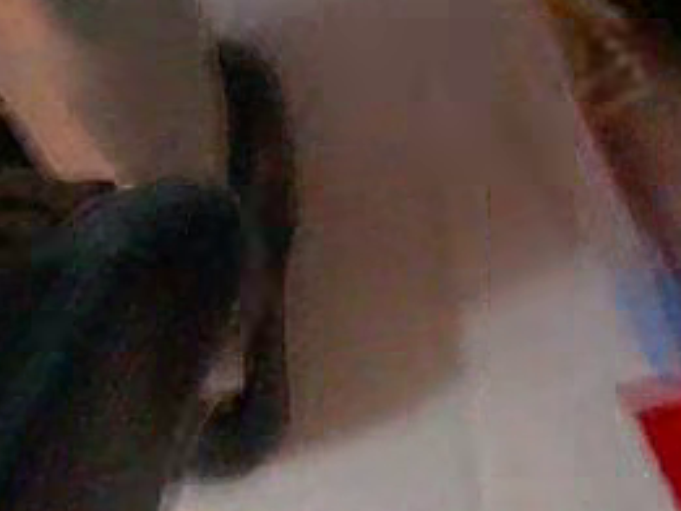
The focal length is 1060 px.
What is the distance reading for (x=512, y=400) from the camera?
52.9cm

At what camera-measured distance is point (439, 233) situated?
532 mm

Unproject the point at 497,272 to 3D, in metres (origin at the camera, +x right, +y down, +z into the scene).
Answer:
(0.079, 0.009, 0.530)

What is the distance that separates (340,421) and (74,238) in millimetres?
457

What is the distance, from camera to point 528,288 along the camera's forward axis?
52.9 cm

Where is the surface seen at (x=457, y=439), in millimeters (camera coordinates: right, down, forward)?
(59, 90, 531)

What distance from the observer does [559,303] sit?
0.527 metres

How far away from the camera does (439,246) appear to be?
1.746 feet

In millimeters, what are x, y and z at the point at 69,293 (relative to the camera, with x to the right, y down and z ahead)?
(-18, 2, 77)

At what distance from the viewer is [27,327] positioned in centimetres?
7.4

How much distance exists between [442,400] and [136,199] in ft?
1.479

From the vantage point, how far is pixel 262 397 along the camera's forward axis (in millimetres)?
527

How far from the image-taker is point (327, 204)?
1.756 ft

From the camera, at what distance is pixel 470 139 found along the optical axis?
53.2cm

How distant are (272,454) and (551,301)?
15.5cm
